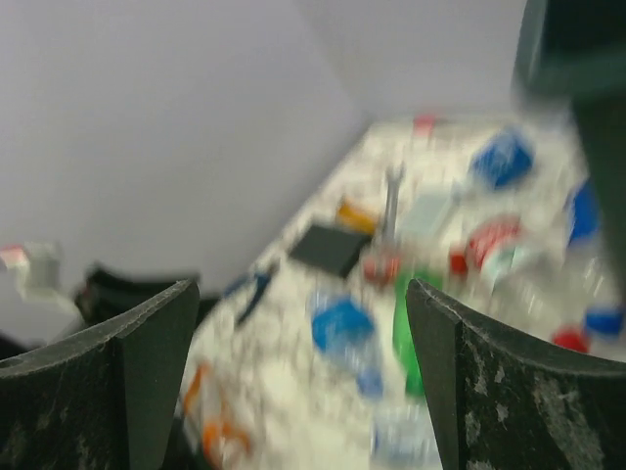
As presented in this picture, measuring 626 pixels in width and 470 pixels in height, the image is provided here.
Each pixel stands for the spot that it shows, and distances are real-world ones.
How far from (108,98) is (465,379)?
756 millimetres

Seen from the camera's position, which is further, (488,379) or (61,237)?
(61,237)

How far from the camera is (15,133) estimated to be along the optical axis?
1.978 feet

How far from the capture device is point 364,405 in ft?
1.631

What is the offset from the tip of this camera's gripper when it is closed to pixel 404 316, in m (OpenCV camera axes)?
(0.118, 0.081, 0.337)

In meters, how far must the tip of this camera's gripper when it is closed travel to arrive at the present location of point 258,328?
0.597

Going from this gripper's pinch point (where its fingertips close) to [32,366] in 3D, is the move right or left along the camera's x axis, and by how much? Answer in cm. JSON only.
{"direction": "left", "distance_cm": 4.7}

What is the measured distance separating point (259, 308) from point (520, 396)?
2.339 feet

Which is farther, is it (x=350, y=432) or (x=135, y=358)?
(x=350, y=432)

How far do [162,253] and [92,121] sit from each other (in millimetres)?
271

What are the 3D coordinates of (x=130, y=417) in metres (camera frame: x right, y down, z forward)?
(-0.046, 0.045, 0.094)

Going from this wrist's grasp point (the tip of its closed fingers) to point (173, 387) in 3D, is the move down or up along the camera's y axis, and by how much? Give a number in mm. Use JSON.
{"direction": "down", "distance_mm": 29}

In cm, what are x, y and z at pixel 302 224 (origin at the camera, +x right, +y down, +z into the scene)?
(-3.0, -3.0, 87.6)

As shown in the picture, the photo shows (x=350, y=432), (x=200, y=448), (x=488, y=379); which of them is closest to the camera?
(x=488, y=379)

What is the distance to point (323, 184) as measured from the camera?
0.962m

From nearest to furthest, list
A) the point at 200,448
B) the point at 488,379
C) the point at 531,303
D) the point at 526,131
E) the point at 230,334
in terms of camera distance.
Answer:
the point at 488,379
the point at 531,303
the point at 200,448
the point at 526,131
the point at 230,334

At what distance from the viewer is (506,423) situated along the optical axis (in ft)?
0.235

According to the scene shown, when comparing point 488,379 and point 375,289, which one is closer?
point 488,379

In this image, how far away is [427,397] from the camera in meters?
0.122

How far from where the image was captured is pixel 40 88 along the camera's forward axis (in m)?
0.611

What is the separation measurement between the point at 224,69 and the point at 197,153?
179 millimetres

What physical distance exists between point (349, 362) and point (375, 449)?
0.109 metres

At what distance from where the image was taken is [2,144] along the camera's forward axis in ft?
1.956

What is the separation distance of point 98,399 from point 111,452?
0.015 metres

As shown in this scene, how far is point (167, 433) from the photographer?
0.117m

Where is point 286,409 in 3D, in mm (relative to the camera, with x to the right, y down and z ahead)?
(-44, 253, 563)

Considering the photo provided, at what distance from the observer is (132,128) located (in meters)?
0.699
